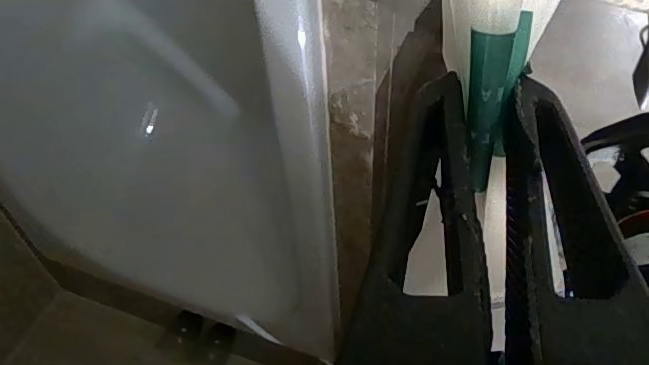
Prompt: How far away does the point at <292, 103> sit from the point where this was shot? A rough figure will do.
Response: 70cm.

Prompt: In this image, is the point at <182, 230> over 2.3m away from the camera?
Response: No.

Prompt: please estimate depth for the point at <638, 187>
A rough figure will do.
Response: 36cm.

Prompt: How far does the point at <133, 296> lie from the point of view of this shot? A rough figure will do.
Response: 125cm.

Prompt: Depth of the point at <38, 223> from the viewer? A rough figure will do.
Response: 117cm.

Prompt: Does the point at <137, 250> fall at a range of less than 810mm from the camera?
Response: No.

